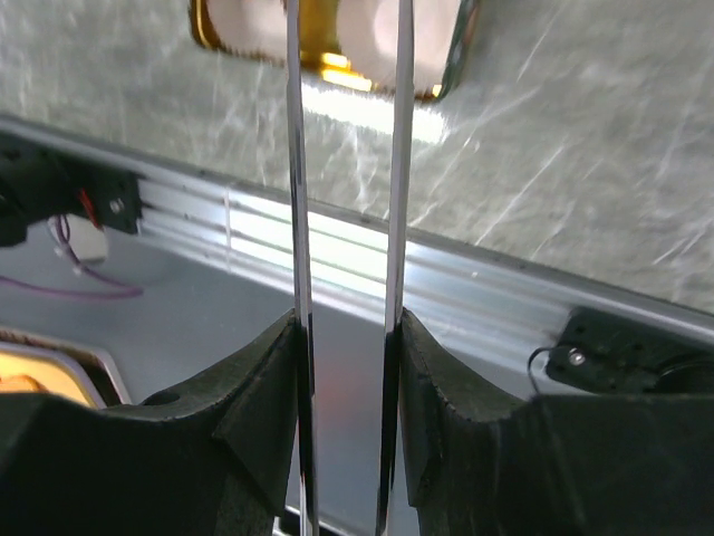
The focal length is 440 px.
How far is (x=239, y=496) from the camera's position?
0.244ft

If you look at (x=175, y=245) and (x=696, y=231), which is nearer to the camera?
(x=696, y=231)

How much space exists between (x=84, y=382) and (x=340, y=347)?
1.249ft

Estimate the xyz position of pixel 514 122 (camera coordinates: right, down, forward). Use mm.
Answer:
(98, -93, 285)

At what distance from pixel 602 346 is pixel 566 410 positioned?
338mm

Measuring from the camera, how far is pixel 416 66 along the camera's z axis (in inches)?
11.15

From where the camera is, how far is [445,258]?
0.35m

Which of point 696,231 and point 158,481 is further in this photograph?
point 696,231

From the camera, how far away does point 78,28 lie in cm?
37.2

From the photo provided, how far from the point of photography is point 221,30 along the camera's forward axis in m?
0.28

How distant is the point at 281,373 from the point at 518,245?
259mm

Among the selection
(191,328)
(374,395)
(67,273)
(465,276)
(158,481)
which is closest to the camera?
(158,481)

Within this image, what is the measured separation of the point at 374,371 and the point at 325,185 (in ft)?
0.62

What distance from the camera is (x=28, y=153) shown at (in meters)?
0.45

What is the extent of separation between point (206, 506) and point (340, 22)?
273 millimetres

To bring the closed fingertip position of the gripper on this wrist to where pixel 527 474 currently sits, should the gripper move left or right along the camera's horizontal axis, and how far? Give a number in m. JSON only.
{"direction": "right", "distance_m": 0.018}

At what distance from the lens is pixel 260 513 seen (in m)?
0.09

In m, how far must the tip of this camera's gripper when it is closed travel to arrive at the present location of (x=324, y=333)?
0.29

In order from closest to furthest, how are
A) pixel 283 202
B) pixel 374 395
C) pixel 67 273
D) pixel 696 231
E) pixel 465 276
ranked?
pixel 696 231, pixel 465 276, pixel 283 202, pixel 374 395, pixel 67 273

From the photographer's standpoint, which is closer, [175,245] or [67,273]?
[175,245]

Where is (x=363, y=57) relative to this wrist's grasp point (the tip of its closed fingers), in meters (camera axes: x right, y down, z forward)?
(0.004, -0.151, 0.129)

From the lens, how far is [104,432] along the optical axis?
0.04 meters

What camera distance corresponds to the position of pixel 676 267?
29.0 centimetres

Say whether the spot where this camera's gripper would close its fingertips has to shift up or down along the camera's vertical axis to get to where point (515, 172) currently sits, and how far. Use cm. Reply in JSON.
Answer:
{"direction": "up", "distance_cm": 8.2}

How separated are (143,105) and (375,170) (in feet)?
0.73

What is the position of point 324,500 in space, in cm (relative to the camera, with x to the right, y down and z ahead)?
(-5.4, 30.8, 57.2)

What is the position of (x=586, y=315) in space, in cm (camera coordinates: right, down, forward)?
(16.2, 3.6, 32.1)
